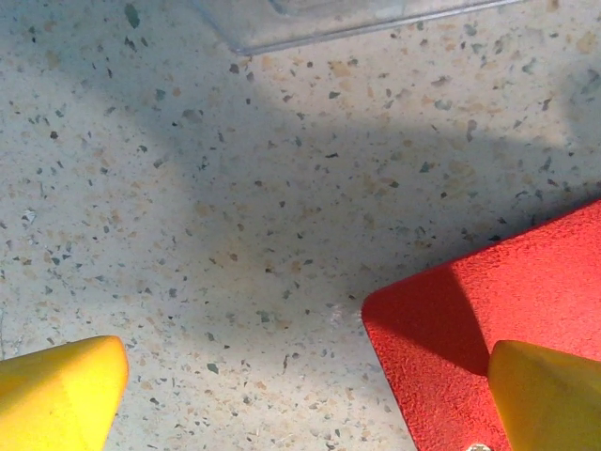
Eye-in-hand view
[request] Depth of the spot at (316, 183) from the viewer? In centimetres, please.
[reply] 9.8 cm
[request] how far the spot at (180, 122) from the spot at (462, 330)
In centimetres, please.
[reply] 9.3 cm
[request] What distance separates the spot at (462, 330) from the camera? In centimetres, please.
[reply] 9.4 cm
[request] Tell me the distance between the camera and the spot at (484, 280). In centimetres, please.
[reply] 9.2 cm
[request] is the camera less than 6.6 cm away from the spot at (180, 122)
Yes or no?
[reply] No
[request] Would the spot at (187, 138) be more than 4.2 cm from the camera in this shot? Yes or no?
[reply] Yes
